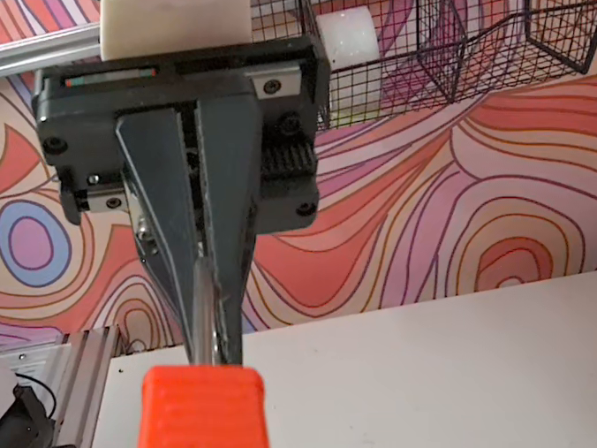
> Tell me which of the spot at pixel column 497, row 106 and the spot at pixel column 150, row 254 is more distant from the lens.
A: the spot at pixel column 150, row 254 B: the spot at pixel column 497, row 106
B
> Which of the spot at pixel column 525, row 316 or the spot at pixel column 294, row 86 is the shorter distance from the camera?
A: the spot at pixel column 525, row 316 B: the spot at pixel column 294, row 86
B
> Guess how far the spot at pixel column 290, row 56 is from the lens.
A: 13.8 inches B: 8.2 inches
B
> Distance from camera to the spot at pixel column 507, row 267: does it exceed 10 inches?
A: Yes B: No
A
> In this picture, how far from the camera is the spot at pixel column 86, row 343?
A: 43.4 inches B: 21.4 inches C: 30.5 inches D: 61.9 inches
C
> How far from the spot at pixel column 507, row 267 is the spot at pixel column 290, row 56?
A: 27.9 inches B: 52.3 inches
A
> The spot at pixel column 497, row 106 to the spot at pixel column 294, row 86, how far?
A: 23.8 inches B: 14.8 inches
A
